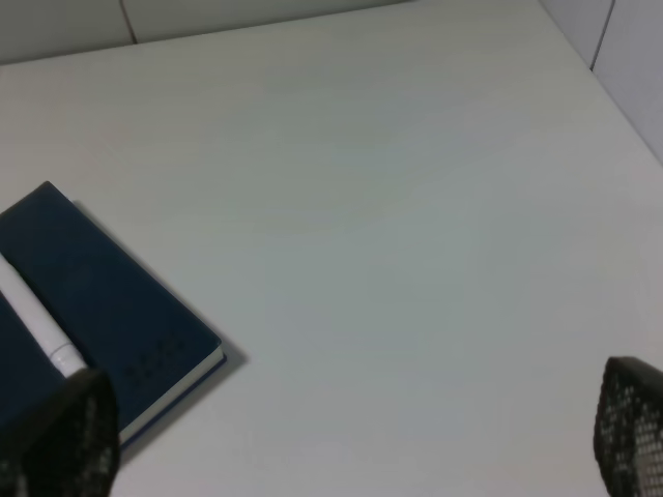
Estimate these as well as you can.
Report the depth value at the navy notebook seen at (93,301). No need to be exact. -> about 43 cm
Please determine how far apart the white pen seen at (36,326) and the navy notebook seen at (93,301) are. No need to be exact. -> about 4 cm
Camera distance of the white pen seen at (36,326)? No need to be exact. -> about 41 cm
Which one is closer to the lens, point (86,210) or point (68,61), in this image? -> point (86,210)
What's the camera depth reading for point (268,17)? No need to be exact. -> about 68 cm
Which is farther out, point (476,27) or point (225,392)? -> point (476,27)
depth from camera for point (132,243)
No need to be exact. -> about 49 cm
